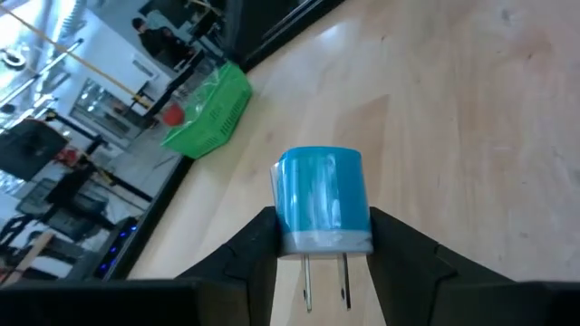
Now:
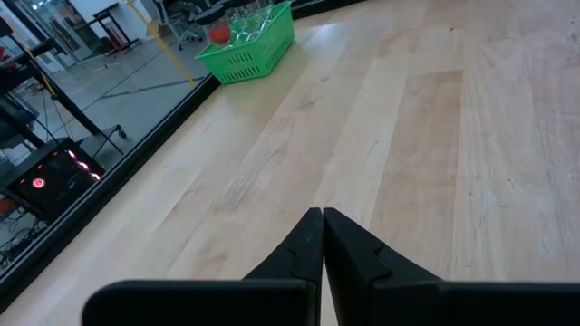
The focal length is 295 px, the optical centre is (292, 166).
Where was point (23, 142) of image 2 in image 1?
[99, 231]
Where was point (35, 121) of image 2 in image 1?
[108, 207]
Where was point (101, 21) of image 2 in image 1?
[139, 101]
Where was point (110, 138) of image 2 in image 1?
hidden
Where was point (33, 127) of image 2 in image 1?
[106, 212]
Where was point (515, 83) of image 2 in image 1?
[439, 102]
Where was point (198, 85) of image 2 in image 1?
[174, 167]
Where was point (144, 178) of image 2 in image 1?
hidden
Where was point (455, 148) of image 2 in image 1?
hidden
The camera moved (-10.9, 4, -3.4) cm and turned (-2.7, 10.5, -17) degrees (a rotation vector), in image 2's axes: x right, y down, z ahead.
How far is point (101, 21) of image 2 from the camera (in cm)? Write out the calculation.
Match in image 1: (139, 101)
Lens distortion: small
Without the rotation = (139, 101) rotated by (2.7, -10.5, 17) degrees = (93, 21)
Disparity in x = 93 − 101 = -8 px, too small to triangulate
Depth ≈ 476.2 cm
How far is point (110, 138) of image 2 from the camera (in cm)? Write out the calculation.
Match in image 1: hidden, so can't triangulate
Depth ≈ 279.5 cm
